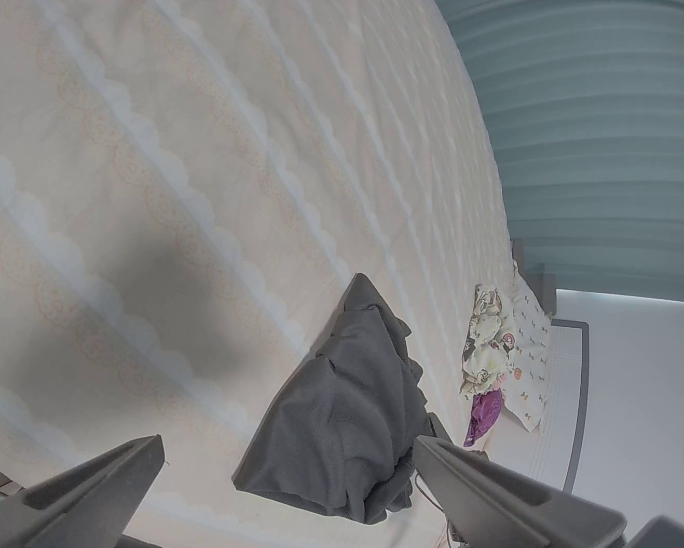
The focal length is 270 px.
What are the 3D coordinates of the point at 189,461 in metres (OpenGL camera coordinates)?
(-0.093, -0.119, -0.127)

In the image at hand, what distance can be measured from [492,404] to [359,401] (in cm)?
75.9

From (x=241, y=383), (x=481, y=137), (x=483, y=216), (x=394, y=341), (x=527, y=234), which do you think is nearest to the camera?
(x=241, y=383)

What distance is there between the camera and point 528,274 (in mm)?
1774

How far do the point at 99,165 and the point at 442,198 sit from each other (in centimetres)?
48.6

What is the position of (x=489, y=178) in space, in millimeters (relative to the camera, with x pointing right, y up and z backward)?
(528, 341, -913)

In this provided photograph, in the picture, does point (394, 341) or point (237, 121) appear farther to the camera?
point (394, 341)

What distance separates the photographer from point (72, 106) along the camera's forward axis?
0.086 metres

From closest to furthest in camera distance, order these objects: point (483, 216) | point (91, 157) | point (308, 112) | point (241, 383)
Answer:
1. point (91, 157)
2. point (241, 383)
3. point (308, 112)
4. point (483, 216)

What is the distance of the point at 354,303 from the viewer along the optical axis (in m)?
0.240

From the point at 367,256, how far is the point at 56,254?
0.251 meters

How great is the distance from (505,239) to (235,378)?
4.159ft

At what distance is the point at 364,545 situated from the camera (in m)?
0.314

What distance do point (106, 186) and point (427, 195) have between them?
0.406 meters

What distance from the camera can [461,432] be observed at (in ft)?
2.239

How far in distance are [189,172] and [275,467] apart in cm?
21.1

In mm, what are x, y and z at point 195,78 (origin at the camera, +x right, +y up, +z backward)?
(-88, 132, -141)

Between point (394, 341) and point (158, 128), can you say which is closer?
point (158, 128)

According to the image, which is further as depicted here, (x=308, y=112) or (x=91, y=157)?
(x=308, y=112)

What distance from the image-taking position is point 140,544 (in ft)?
0.297

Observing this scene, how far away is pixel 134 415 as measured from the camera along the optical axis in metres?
0.106

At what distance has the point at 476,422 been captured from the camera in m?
0.750

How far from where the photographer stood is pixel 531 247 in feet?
5.366
